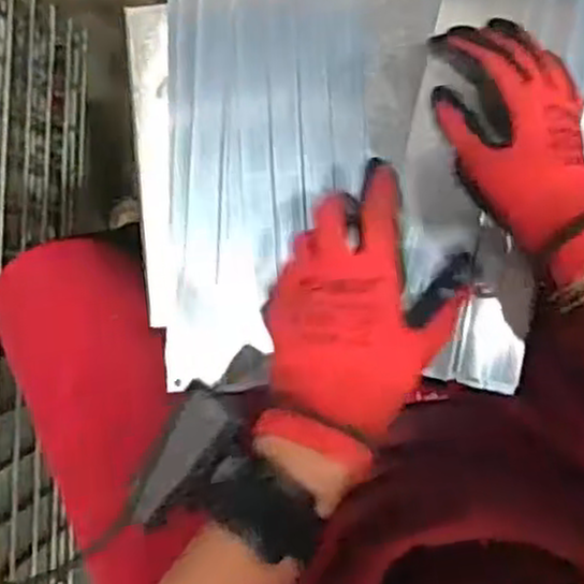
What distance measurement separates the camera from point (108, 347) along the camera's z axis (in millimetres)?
577

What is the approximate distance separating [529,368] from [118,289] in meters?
0.288

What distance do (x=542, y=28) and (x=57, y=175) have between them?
22.80 inches

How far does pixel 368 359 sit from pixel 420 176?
174mm

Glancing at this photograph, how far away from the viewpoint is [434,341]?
18.19 inches

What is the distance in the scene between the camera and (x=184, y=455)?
0.424m

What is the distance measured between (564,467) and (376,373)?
13.5 centimetres

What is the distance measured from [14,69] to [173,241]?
1.192ft

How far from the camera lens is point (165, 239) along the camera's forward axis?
1.846ft

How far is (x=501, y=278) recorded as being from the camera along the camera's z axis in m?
0.557

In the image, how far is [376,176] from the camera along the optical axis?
469 millimetres

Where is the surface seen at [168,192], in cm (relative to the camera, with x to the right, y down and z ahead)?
(-8.4, -6.9, 56.0)

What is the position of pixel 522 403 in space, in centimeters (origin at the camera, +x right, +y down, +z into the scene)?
(15.2, 7.1, 54.9)

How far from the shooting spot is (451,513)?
47.3 cm

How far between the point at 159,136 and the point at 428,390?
9.86 inches

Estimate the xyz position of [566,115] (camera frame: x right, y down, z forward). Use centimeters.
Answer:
(15.4, -9.9, 44.0)

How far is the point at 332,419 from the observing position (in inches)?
17.42

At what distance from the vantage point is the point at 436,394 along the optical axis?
1.851ft
